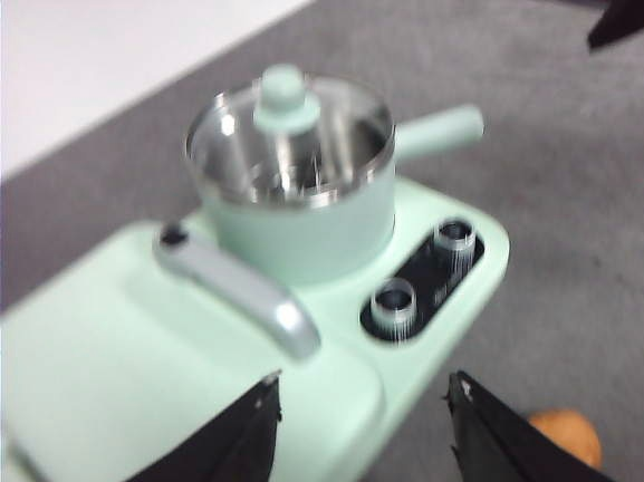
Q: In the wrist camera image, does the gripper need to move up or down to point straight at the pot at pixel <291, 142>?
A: Up.
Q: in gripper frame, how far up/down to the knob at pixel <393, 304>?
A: Down: 81 mm.
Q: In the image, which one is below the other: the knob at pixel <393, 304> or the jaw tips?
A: The jaw tips.
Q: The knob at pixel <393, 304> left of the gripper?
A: No.
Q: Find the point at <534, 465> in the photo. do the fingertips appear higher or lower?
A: Higher.
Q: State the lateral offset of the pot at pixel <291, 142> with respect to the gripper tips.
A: Left: 56 mm.
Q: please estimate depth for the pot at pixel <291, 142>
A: 377 mm.
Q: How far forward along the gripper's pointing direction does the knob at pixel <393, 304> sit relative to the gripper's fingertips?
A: 228 mm.
